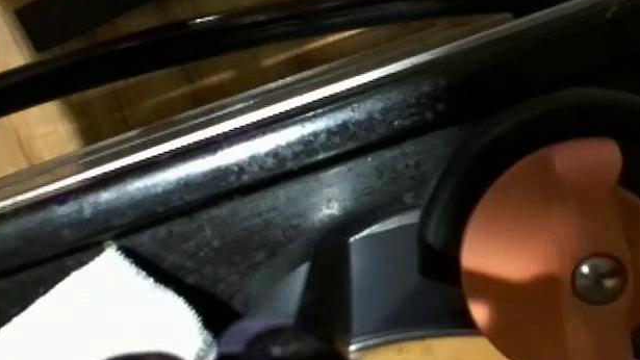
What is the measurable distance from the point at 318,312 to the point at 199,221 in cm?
23.0

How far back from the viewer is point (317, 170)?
0.341 metres

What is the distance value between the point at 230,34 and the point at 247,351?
1.012 ft

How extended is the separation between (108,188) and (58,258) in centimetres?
4.2

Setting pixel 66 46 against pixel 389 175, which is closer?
pixel 389 175

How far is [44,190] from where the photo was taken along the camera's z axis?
36.2cm

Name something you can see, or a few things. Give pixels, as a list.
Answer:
- black handle (593,105)

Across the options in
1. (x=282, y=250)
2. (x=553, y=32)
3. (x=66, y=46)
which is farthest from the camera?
(x=66, y=46)

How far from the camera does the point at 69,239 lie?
0.352 meters

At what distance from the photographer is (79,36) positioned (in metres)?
1.239

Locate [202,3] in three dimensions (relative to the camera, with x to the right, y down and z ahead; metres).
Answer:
(-0.184, -0.281, 1.251)

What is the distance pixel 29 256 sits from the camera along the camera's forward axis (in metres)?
0.356

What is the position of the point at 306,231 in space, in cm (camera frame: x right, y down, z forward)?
(-0.6, 2.3, 34.8)

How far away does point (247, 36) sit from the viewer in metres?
0.404

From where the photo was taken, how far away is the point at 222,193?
1.129 ft

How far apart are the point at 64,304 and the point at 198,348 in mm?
64

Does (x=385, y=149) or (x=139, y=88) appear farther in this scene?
(x=139, y=88)

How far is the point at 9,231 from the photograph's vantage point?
0.354 metres
